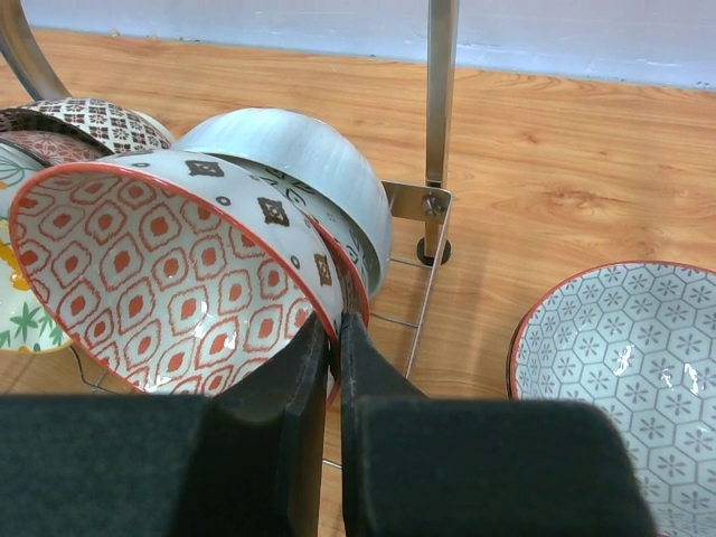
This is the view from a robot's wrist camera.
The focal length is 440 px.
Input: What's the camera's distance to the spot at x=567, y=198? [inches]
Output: The spot at x=567, y=198 appears at a camera distance of 12.8 in.
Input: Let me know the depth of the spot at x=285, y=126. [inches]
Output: The spot at x=285, y=126 lies at roughly 6.9 in from the camera.
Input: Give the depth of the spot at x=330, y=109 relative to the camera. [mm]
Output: The spot at x=330, y=109 sits 412 mm from the camera.
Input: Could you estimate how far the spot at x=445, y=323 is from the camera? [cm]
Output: The camera is separated from the spot at x=445, y=323 by 28.0 cm.
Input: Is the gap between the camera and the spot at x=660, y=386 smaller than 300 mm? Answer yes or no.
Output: yes
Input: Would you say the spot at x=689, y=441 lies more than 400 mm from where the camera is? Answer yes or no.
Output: no
